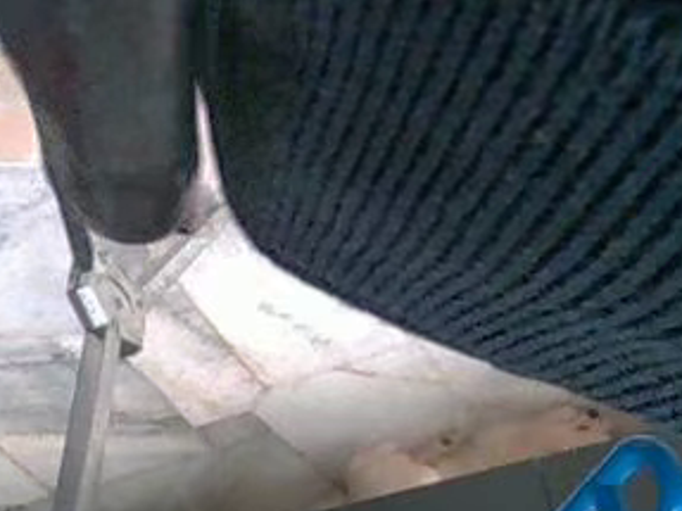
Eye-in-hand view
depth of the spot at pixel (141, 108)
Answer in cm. ~6.3 centimeters
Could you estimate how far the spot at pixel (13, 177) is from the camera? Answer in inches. ~38.1 inches
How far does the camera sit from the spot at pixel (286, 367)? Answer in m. ~1.245 meters
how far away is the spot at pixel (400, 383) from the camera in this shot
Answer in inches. ~51.0 inches
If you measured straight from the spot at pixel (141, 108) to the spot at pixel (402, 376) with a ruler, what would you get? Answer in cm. ~124.0 centimeters
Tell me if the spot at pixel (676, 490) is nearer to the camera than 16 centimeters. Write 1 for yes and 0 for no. 0
